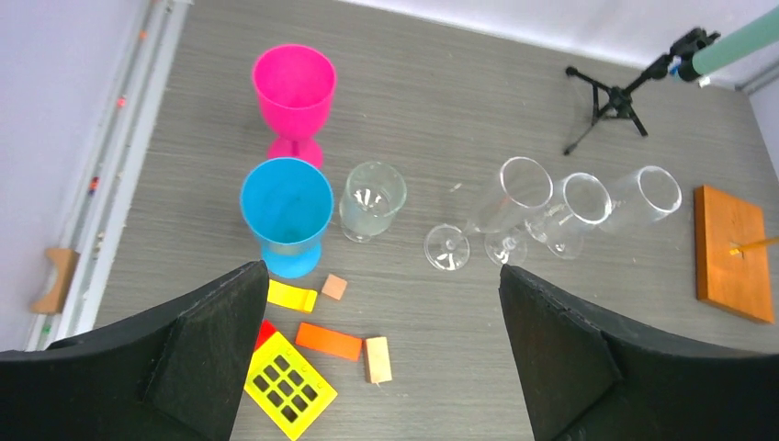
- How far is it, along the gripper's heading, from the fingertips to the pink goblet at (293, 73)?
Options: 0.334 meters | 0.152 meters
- 0.334 meters
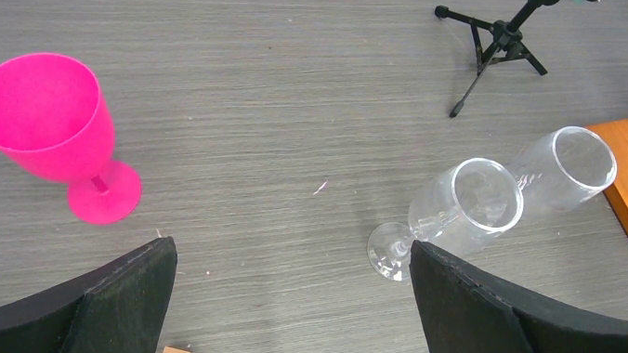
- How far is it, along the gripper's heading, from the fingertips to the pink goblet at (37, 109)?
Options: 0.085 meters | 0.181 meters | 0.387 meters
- 0.181 meters
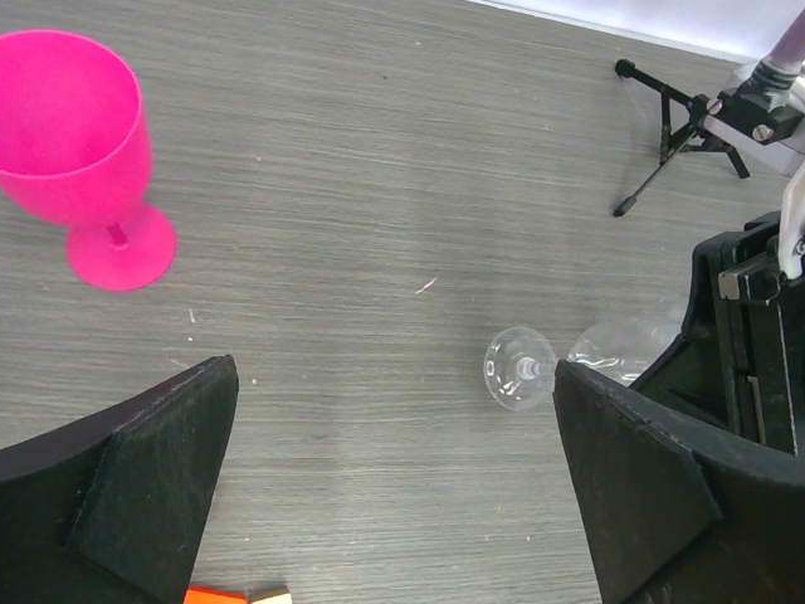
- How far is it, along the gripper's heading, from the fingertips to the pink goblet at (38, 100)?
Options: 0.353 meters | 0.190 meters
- 0.190 meters
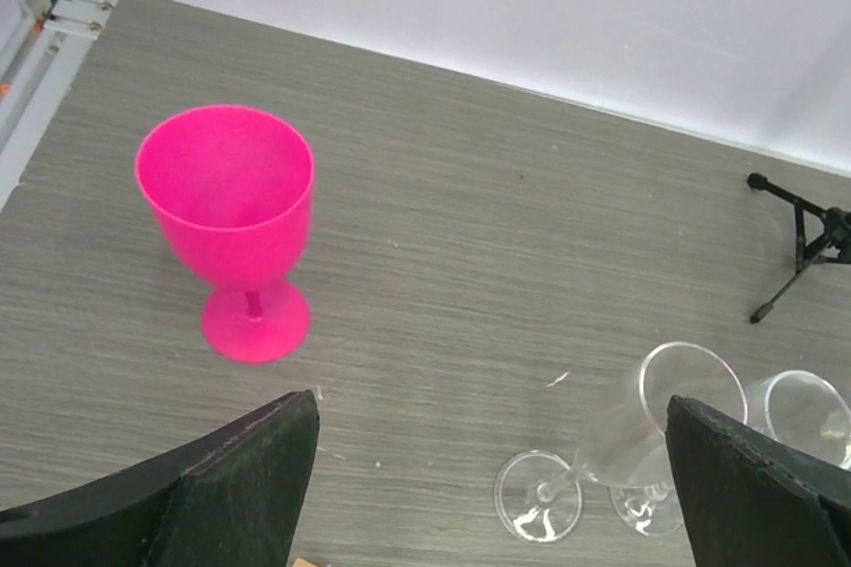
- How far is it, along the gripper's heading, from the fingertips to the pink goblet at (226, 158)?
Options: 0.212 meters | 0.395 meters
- 0.212 meters
